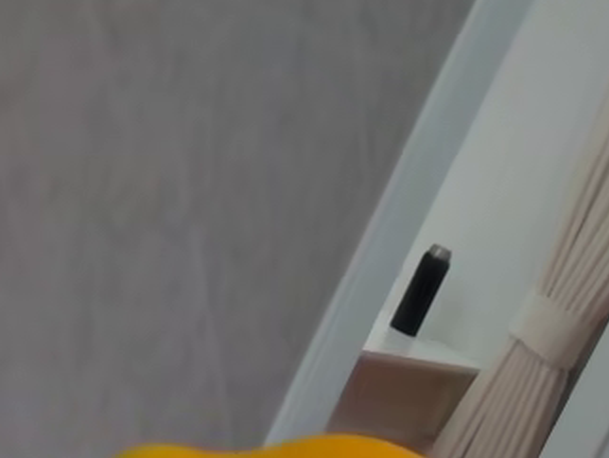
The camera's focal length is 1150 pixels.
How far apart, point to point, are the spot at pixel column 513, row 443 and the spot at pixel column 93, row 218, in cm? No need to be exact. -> 141 cm.
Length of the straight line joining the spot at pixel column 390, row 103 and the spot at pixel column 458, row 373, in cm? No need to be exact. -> 126 cm.
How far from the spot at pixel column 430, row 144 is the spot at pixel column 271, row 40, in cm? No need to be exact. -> 19 cm.
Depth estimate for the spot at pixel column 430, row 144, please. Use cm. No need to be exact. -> 79 cm.
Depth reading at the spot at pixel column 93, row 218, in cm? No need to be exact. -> 59 cm.
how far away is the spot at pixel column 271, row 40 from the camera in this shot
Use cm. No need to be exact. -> 63 cm.
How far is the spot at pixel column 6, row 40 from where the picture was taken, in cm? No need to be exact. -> 51 cm.
